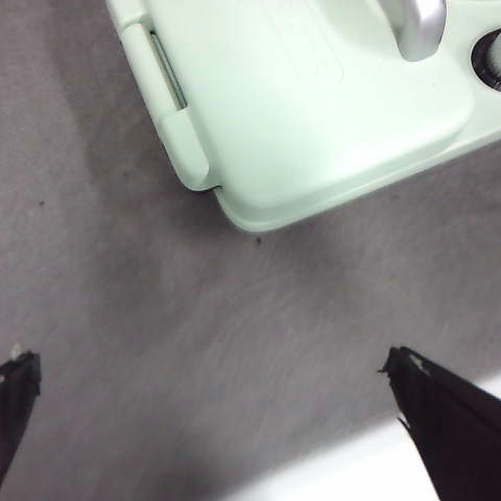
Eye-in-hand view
EE-frame delta to the chrome handle @ (x=415, y=20): Right by 0.11 metres; up by 0.10 metres; forward by 0.20 metres
